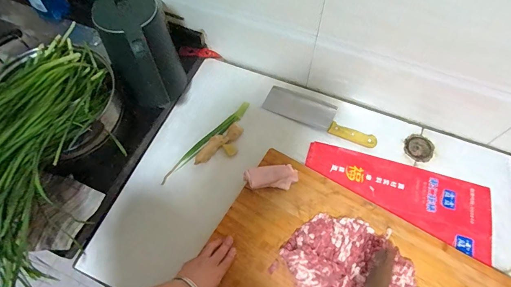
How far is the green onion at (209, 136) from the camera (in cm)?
77.0
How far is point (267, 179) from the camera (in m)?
0.676
